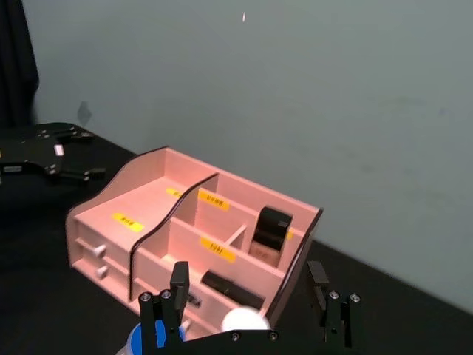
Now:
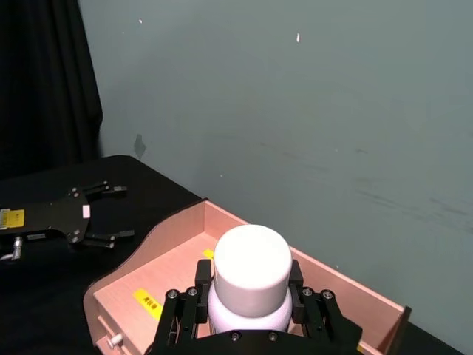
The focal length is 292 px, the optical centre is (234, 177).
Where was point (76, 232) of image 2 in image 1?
[53, 166]
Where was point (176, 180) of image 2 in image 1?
[124, 145]
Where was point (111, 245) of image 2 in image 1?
[87, 179]
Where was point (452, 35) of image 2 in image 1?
[352, 26]
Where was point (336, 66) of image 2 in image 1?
[273, 44]
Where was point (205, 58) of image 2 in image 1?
[159, 29]
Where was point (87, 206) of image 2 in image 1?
[60, 146]
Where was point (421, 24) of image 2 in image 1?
[333, 17]
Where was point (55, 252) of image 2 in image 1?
[12, 201]
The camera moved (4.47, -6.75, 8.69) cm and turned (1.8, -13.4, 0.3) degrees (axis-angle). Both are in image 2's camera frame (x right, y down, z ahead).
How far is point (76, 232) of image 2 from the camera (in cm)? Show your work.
Same point in image 1: (53, 166)
Lens distortion: small
Corrected for the turn = (53, 166) rotated by (-1.8, 13.4, -0.3) degrees = (137, 177)
Shift in x = 137 - 76 = 61 px
Pixels from centre = 137 - 234 = -97 px
Depth = (focal length * move right - pixels from centre * move ahead) / shift = (292 * 4.47 - (-97) * 8.69) / 61 = (1305.24 - (-842.93)) / 61 = 2148.17 / 61 = 35.2 cm
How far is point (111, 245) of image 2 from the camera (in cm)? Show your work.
Same point in image 1: (87, 179)
Lens distortion: small
Corrected for the turn = (87, 179) rotated by (-1.8, 13.4, -0.3) degrees = (165, 188)
Shift in y = 188 - 245 = -57 px
Pixels from centre = 188 - 177 = 11 px
Depth = (focal length * move down - pixels from centre * move ahead) / shift = (292 * (-6.75) - 11 * 8.69) / (-57) = (-1971 - 95.59) / (-57) = -2066.59 / (-57) = 36.3 cm
